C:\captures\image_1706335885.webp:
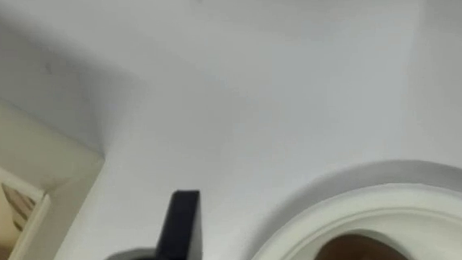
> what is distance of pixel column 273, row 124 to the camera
about 25.7 cm
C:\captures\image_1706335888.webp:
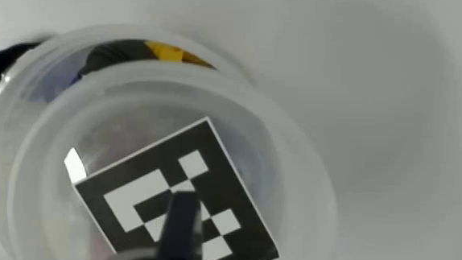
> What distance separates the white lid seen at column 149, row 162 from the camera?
about 21.7 cm
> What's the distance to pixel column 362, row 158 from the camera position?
about 28.2 cm
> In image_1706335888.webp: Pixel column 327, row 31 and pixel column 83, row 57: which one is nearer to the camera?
pixel column 83, row 57
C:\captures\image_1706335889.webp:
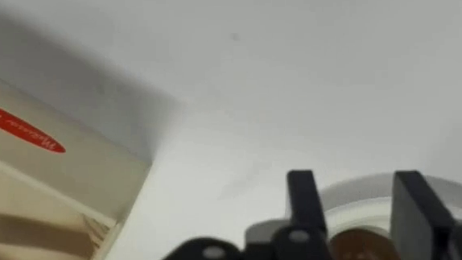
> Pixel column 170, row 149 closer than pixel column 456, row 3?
no
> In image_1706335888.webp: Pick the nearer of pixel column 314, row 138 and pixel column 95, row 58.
pixel column 95, row 58
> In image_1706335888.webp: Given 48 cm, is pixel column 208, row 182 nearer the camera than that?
yes
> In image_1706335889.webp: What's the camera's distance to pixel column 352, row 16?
about 27.4 cm
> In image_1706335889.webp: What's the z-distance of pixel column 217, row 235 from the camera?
about 32.7 cm
